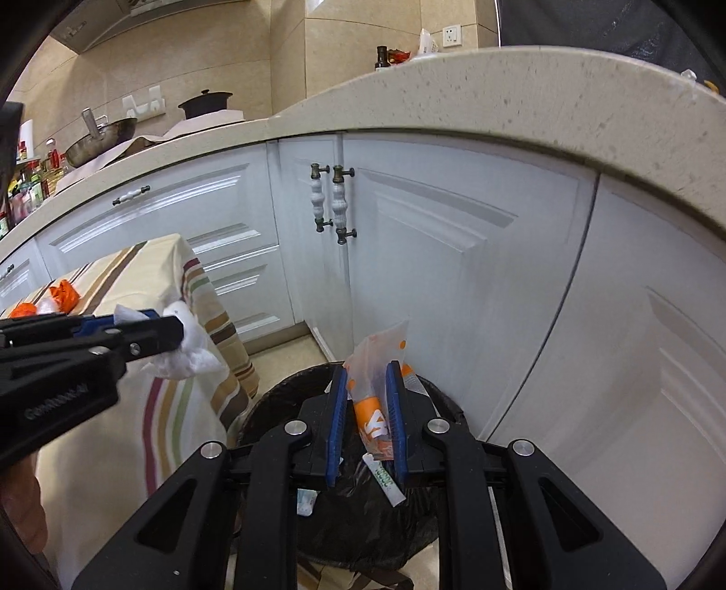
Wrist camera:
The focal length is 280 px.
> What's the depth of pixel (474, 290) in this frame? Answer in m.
0.237 m
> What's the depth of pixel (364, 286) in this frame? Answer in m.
0.441 m
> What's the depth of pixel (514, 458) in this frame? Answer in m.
0.062 m
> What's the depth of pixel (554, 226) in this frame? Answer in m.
0.147 m
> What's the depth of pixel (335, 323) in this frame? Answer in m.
0.652 m
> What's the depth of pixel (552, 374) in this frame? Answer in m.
0.180 m
